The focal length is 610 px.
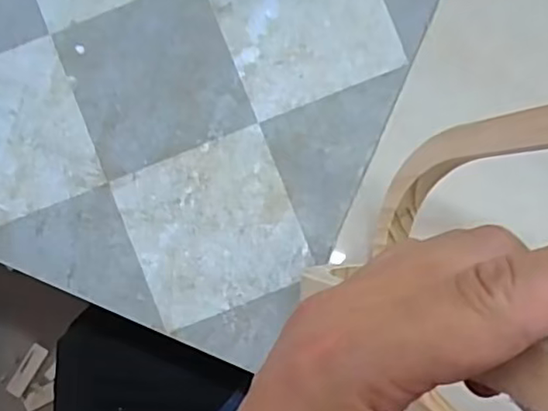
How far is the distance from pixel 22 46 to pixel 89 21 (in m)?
0.047

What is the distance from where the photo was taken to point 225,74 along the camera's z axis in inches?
16.10

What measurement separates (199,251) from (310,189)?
8.2 cm

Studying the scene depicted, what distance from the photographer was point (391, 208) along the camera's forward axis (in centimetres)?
36.9

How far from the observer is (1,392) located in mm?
999

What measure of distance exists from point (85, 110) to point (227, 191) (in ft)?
0.348

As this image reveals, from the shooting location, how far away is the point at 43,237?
374 millimetres

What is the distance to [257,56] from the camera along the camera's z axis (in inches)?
16.31

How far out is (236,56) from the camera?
1.349 feet

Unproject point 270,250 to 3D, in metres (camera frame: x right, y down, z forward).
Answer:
(-0.005, 0.031, 0.394)

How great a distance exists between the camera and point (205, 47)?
41.1 cm

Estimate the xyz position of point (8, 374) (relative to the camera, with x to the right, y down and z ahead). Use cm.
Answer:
(-47.8, 30.2, 100.1)

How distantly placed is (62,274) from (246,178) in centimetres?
13.4

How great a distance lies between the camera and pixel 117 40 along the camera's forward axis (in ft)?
1.334

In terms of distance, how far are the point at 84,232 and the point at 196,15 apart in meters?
0.160

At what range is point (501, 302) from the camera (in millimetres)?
143

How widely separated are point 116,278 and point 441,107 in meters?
0.236

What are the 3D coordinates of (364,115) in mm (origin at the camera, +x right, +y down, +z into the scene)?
(55, -55, 416)
